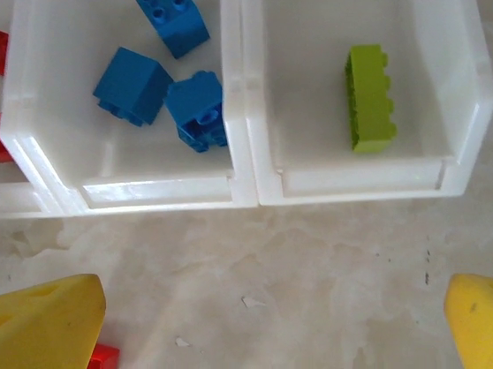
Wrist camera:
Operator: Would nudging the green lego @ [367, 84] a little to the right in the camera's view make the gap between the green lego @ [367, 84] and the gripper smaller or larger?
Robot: larger
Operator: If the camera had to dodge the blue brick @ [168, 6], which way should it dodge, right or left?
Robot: right
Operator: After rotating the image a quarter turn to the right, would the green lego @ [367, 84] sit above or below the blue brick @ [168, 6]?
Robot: below
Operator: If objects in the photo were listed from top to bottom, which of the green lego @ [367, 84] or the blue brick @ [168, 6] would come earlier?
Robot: the blue brick
